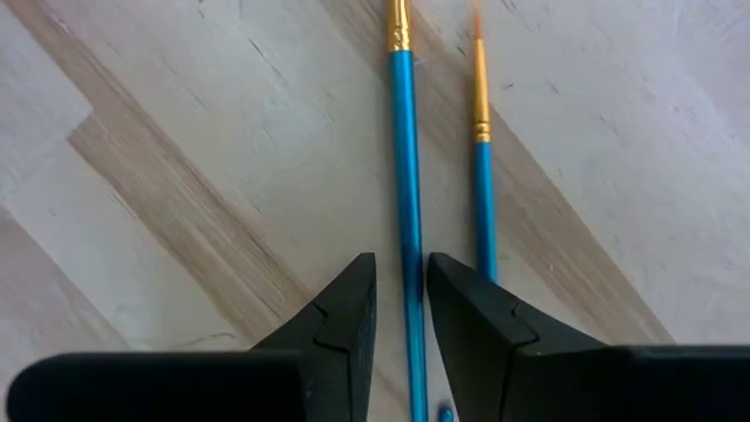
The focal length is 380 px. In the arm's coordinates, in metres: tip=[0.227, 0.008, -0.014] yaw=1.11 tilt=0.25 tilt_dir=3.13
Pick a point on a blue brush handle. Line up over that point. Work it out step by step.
Blue brush handle: pixel (402, 60)
Going straight down, the gripper lands at: (411, 277)
Error right in the image ≈ -0.003 m
Error up in the image ≈ 0.060 m
Image right, in the arm's axes = (cos(yaw), sin(yaw)) = (cos(1.11), sin(1.11)) = (0.445, 0.896)
Image up, in the arm's axes = (-sin(yaw), cos(yaw)) = (-0.896, 0.445)
Move = error right · image right + error up · image up = -0.003 · (0.445, 0.896) + 0.060 · (-0.896, 0.445) = (-0.055, 0.024) m
Target = tip + move = (0.227, 0.008) + (-0.055, 0.024) = (0.172, 0.032) m
Distance to move = √((-0.055)² + 0.024²) = 0.060 m
Lined up before the move (within 0.02 m)? 0.060 ≥ 0.02, so no
